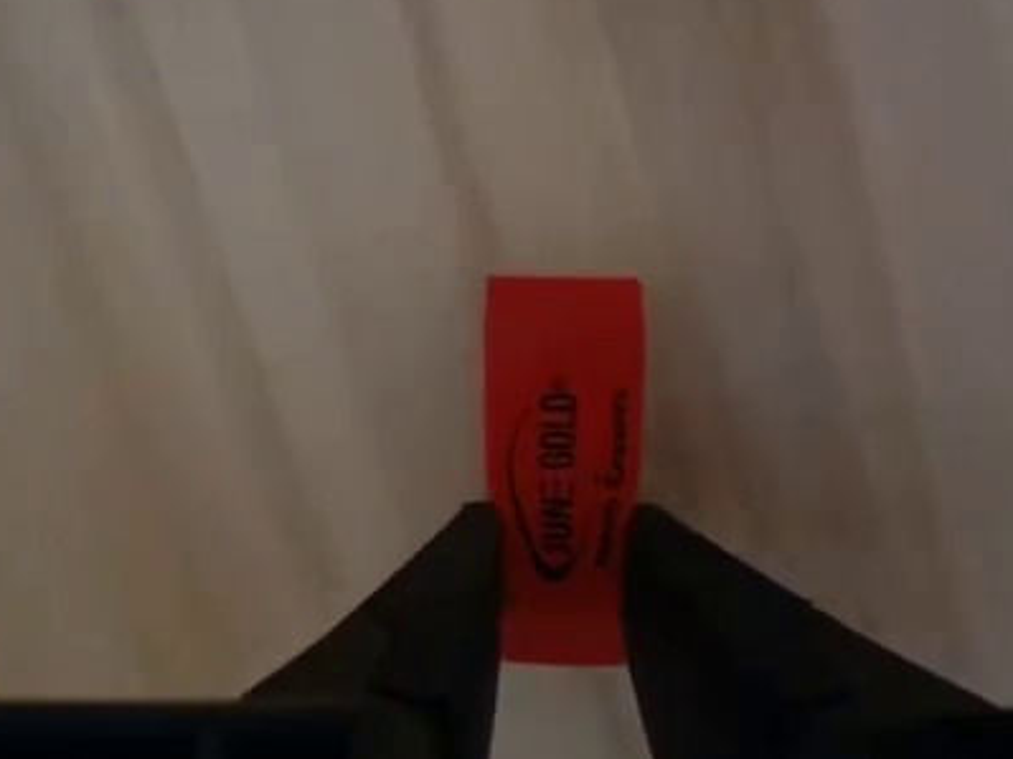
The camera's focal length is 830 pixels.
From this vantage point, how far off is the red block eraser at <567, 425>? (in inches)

3.9 inches

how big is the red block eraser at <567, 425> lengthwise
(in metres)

0.048 metres

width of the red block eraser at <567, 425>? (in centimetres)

1.8 centimetres

